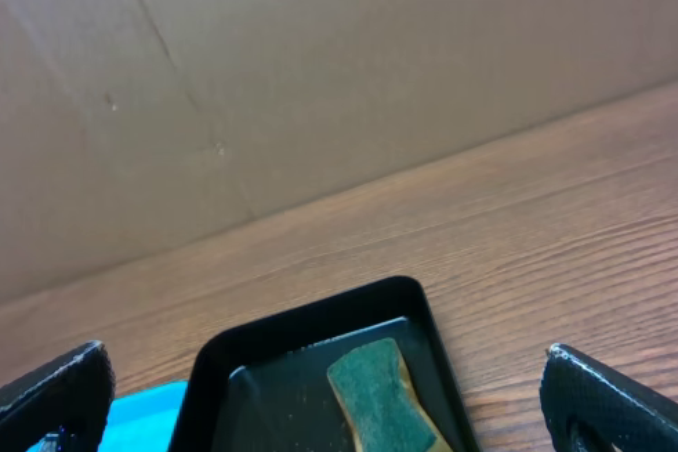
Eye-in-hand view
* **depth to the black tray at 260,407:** 34 centimetres.
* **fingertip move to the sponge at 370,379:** Right 3 centimetres / down 15 centimetres / forward 14 centimetres.
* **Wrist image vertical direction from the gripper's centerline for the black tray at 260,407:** Down.
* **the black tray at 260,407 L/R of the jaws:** Left.
